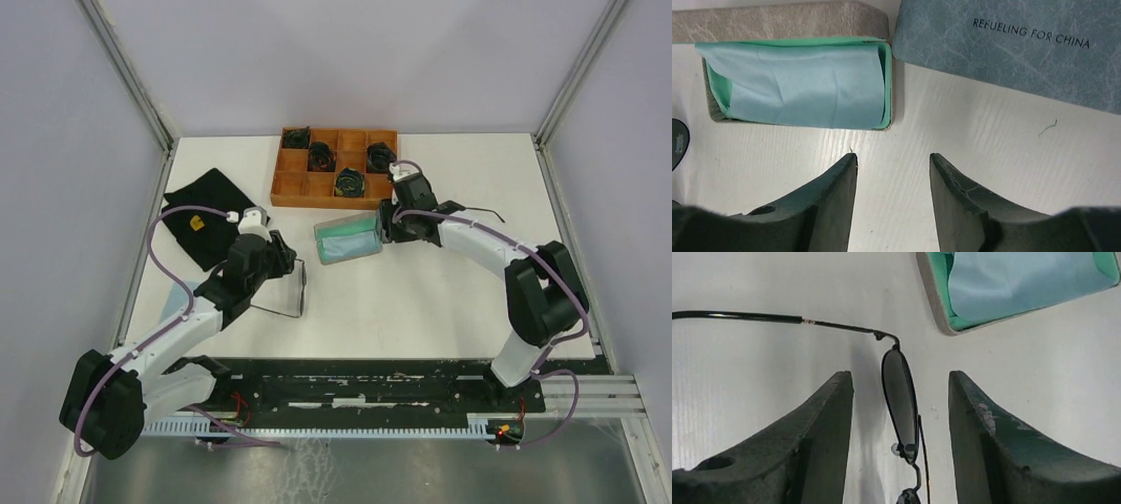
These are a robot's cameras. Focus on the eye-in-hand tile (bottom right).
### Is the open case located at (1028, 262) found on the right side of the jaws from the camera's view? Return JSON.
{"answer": true}

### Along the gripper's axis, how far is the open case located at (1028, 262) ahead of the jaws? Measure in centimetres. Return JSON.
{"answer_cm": 14.5}

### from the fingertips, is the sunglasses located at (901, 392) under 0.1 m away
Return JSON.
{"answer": true}

